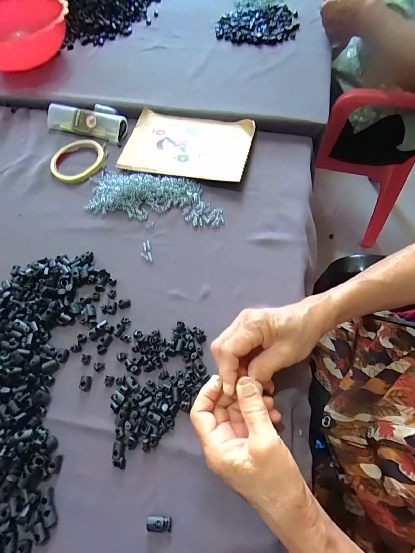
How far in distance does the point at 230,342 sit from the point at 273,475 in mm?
103

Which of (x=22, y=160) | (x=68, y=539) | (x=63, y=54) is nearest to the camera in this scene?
(x=68, y=539)

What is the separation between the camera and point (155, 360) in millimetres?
309

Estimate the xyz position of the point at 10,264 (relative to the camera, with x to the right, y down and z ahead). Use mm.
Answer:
(-274, -17, 387)

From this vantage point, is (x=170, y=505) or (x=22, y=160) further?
(x=22, y=160)

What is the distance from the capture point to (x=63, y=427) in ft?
0.940

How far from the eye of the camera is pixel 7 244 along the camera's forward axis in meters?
0.407

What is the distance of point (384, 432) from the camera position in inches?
10.41

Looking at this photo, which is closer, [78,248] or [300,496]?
[300,496]

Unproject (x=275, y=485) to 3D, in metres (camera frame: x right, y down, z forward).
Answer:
(0.049, 0.150, 0.199)

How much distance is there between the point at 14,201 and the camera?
0.452 meters

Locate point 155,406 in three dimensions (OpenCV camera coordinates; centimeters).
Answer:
(-5.3, 13.3, 28.3)

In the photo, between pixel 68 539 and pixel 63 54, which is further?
pixel 63 54

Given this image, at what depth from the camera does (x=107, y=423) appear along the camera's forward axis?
286 millimetres

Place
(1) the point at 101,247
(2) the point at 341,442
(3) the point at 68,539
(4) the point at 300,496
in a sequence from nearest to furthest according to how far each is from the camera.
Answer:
(4) the point at 300,496 → (3) the point at 68,539 → (2) the point at 341,442 → (1) the point at 101,247

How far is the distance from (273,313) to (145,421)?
0.169 meters

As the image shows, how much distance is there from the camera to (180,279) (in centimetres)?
36.7

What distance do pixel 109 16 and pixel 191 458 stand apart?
0.931 m

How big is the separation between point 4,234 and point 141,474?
380 millimetres

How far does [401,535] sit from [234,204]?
1.300ft

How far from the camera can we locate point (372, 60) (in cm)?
53.6

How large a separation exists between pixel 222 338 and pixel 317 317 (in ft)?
0.316

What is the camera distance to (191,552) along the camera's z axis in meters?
0.233
